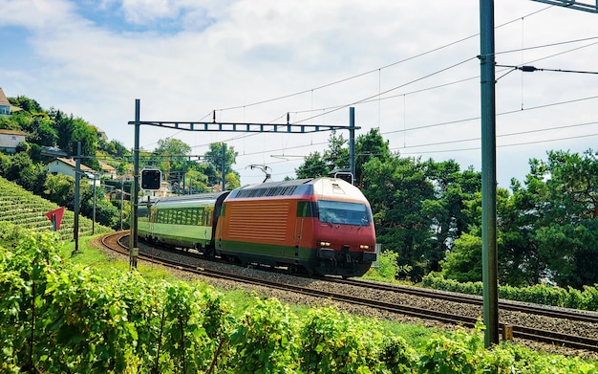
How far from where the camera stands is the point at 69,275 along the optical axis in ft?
20.6

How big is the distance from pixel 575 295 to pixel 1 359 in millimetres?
21475

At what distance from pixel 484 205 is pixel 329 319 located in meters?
5.19

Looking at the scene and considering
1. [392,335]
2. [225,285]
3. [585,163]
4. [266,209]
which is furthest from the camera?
[585,163]

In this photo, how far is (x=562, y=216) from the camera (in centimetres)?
3788

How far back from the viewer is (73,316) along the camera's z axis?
5.91m

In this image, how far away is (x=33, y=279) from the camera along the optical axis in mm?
6465

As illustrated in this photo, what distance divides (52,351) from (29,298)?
65 cm

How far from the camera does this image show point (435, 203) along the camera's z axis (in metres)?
50.9

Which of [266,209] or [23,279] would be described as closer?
[23,279]

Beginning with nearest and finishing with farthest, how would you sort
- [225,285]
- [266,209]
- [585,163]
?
[225,285] < [266,209] < [585,163]

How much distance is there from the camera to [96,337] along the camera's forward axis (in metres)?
6.00

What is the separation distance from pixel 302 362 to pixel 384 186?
4945 cm

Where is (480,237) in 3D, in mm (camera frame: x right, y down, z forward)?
(12110, 3387, 41750)

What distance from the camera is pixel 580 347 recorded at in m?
12.4

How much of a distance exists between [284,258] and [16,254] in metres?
16.1

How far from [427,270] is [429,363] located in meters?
47.1

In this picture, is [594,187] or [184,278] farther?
[594,187]

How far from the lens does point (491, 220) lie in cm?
1041

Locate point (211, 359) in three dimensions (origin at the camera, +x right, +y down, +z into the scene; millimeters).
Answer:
(-959, 1887, 6848)

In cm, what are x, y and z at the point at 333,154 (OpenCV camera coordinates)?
(373, -347, 6669)

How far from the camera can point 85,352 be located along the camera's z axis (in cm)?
596

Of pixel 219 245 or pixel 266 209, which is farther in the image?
pixel 219 245
